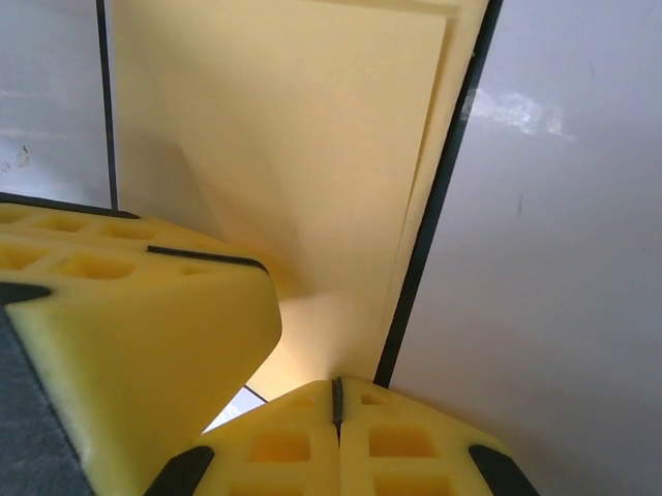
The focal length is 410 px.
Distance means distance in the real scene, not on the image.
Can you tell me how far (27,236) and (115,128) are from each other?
0.192ft

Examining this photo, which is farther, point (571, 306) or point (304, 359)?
point (304, 359)

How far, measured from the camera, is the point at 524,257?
0.207 ft

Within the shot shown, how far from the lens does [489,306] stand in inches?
2.69

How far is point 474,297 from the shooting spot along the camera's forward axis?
0.070m

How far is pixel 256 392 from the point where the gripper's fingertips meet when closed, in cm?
3.1

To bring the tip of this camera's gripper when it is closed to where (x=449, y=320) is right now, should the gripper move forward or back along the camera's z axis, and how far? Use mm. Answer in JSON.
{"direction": "back", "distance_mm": 20}

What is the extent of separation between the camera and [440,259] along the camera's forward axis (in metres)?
0.071

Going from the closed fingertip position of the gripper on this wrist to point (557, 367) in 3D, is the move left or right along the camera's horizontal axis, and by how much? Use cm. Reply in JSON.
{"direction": "right", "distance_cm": 3.4}

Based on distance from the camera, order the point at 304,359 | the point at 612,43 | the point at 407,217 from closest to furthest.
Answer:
the point at 612,43 → the point at 407,217 → the point at 304,359

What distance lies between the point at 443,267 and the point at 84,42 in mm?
117

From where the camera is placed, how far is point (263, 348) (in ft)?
0.253

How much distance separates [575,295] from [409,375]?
0.116ft

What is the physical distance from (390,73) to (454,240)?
3.0cm

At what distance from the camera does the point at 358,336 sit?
8.7cm

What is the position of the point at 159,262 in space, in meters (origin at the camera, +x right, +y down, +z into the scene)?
(-0.029, 0.002, 0.070)

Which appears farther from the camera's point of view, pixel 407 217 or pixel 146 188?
pixel 146 188

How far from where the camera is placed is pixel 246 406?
118 mm

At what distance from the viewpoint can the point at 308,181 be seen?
0.083 meters

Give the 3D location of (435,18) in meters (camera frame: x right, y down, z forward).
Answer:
(0.016, -0.035, 0.061)

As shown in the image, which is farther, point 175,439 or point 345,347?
point 345,347

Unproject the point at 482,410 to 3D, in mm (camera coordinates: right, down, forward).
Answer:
(28, 29, 75)

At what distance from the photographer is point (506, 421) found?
0.238 feet

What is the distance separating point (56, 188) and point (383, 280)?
13.6 cm

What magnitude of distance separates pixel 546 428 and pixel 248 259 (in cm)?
6.1

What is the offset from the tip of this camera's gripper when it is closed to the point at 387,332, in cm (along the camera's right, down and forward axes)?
(0.9, -1.8, -1.1)

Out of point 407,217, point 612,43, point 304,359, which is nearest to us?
point 612,43
